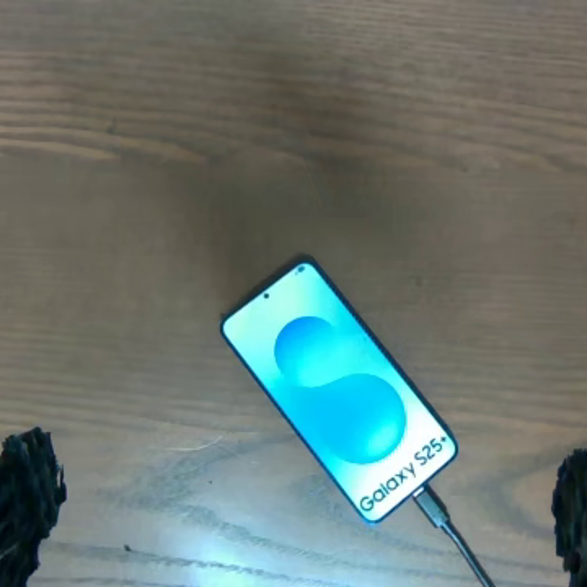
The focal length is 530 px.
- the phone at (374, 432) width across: 7.4 centimeters
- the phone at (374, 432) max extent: 15.9 centimeters
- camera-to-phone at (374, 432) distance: 32.8 centimeters
